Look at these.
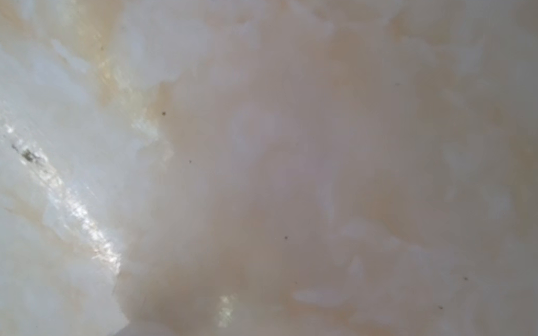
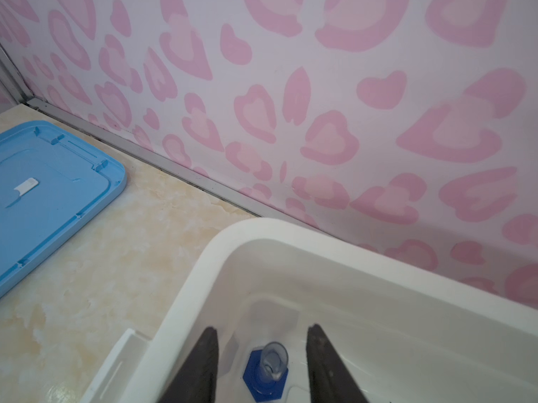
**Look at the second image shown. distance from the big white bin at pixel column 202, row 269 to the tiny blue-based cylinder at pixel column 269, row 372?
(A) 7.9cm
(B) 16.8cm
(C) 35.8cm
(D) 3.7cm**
B

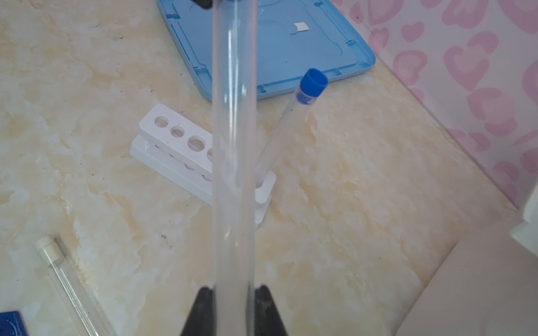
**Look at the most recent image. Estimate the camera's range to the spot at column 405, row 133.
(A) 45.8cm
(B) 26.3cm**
A

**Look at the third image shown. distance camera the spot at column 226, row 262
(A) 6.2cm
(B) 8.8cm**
B

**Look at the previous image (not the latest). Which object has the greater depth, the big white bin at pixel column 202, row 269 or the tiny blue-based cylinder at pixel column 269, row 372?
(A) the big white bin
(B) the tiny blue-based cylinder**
B

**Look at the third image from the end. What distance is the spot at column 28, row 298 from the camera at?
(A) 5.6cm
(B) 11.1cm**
B

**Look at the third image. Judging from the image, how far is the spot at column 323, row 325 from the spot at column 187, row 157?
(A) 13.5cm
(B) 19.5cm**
B

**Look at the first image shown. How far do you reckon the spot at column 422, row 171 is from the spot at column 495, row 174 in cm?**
2.4cm

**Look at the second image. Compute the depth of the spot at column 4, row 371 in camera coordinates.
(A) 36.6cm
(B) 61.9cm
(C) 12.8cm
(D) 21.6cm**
D

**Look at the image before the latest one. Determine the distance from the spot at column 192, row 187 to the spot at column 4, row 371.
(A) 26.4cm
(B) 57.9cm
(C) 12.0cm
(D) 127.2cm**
A

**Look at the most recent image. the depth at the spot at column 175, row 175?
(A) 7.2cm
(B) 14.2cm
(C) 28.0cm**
C

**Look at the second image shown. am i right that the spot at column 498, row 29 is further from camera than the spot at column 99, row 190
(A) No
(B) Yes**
A

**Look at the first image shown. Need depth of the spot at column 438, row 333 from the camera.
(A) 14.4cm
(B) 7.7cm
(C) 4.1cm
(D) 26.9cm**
A

